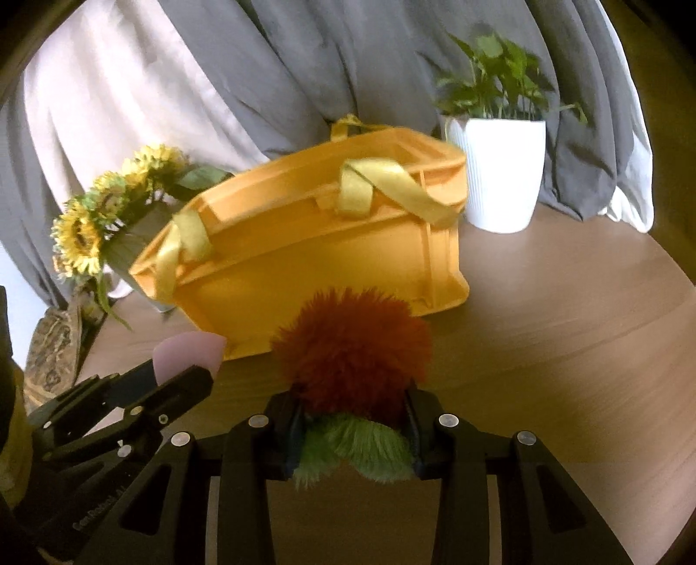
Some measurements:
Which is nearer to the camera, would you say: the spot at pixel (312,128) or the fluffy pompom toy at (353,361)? the fluffy pompom toy at (353,361)
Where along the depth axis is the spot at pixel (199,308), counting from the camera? 21.9 cm
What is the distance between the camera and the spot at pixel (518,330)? 20.8 cm
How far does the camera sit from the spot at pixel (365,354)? 9.2 cm
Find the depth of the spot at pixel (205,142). 34.4 cm
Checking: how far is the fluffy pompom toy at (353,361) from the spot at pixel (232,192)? 30.9 cm
